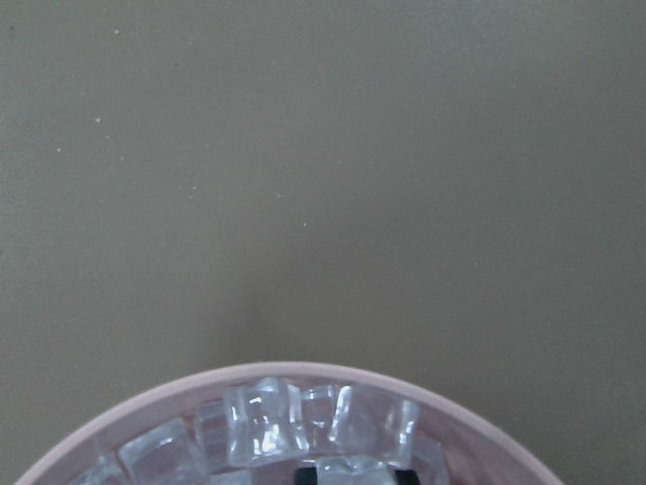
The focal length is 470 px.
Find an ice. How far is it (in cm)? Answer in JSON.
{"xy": [373, 424], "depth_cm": 17.5}
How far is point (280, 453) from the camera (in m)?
0.17
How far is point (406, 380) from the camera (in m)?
0.22
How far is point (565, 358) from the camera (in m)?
0.22
